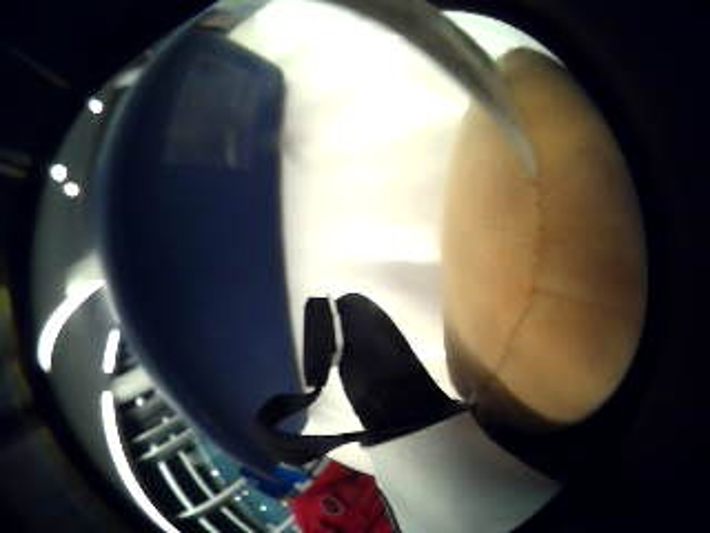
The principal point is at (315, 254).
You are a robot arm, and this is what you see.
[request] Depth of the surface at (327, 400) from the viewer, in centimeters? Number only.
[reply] 15.6
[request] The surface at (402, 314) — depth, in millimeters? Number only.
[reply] 101
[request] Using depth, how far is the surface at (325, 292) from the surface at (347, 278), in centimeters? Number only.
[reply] 2.3
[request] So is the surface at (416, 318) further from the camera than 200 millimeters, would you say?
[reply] no
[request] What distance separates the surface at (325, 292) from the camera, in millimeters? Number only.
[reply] 131
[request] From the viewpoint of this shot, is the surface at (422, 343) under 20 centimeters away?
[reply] yes
